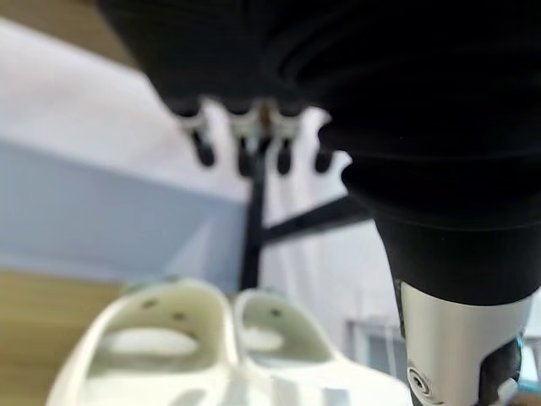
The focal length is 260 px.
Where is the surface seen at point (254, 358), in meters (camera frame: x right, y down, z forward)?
(-0.018, 0.114, 0.216)

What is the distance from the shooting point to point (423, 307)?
94mm

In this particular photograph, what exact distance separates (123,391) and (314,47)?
0.173 metres

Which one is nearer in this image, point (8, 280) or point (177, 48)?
point (177, 48)

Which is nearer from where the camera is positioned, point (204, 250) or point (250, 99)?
point (250, 99)

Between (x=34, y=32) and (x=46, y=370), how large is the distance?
442 mm

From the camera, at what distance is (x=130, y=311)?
0.564ft

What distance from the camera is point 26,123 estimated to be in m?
0.338

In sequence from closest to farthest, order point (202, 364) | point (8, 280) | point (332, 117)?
point (332, 117), point (202, 364), point (8, 280)

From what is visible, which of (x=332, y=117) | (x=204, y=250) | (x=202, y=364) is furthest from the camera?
(x=204, y=250)

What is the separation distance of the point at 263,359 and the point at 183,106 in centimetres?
19.4

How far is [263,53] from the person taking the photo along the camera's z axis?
0.070 metres

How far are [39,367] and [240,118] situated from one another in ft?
0.937

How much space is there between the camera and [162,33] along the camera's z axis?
0.072 m

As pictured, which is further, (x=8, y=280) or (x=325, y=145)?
(x=8, y=280)

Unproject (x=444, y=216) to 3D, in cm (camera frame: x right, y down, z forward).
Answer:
(4.1, 0.0, 6.4)

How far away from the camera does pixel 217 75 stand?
0.273 ft

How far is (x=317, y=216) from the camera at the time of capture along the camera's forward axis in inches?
10.44

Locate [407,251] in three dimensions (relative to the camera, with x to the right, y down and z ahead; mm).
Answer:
(42, 11, 86)

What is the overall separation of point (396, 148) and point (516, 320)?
2.89 inches

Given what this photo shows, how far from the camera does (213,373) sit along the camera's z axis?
0.156 m

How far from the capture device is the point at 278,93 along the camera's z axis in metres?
0.086

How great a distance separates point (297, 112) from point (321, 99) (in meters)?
0.072
